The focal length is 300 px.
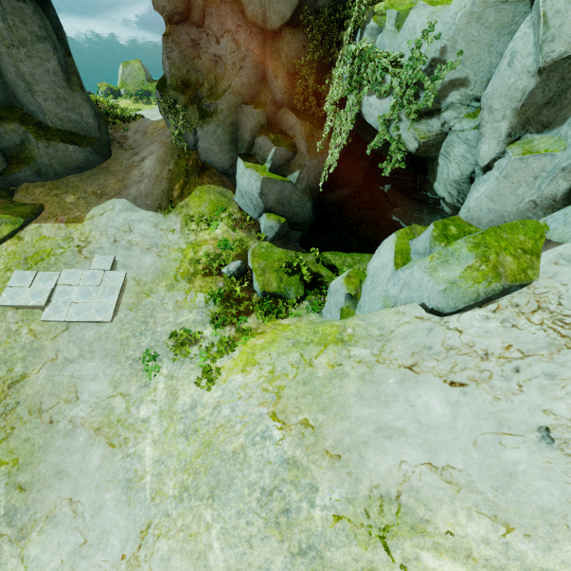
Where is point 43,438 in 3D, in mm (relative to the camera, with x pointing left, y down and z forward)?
(7296, 4624, 9012)

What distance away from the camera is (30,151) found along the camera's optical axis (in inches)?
575

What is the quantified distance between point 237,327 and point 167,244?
5.73 meters

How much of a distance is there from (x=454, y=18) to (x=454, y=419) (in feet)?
26.8

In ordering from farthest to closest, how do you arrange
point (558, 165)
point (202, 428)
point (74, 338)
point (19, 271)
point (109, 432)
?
point (19, 271) → point (74, 338) → point (109, 432) → point (202, 428) → point (558, 165)

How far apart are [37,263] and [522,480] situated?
53.7 ft

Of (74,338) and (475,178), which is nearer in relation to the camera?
(475,178)

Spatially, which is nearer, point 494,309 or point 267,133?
point 494,309

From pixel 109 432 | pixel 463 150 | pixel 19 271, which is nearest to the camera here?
pixel 463 150

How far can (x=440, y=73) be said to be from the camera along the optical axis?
6.90 m

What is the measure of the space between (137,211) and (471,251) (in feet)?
47.3

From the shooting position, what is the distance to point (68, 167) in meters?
15.5

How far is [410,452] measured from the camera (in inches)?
215

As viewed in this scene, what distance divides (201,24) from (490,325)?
1483 centimetres

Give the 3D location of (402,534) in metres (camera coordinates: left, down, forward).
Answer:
(-1.94, 4.11, 4.95)

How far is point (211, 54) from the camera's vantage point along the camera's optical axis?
1282 centimetres

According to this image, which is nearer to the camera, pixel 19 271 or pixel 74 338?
pixel 74 338

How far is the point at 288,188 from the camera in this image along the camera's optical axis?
521 inches

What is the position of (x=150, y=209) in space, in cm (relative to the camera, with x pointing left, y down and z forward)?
(678, -377, 1518)

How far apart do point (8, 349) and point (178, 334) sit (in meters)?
5.58

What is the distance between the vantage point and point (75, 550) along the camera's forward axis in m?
7.41

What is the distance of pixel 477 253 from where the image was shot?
6198 millimetres

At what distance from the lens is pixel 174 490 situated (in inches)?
294
